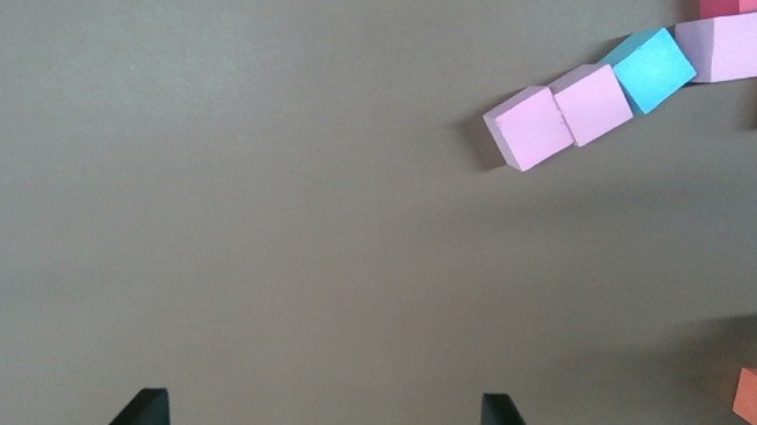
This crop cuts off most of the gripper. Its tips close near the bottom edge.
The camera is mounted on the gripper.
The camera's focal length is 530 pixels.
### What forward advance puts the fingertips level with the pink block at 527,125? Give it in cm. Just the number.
37.7

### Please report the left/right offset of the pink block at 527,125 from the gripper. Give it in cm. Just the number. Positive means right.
17.7

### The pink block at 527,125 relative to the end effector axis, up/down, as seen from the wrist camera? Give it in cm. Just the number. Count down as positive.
-12.4

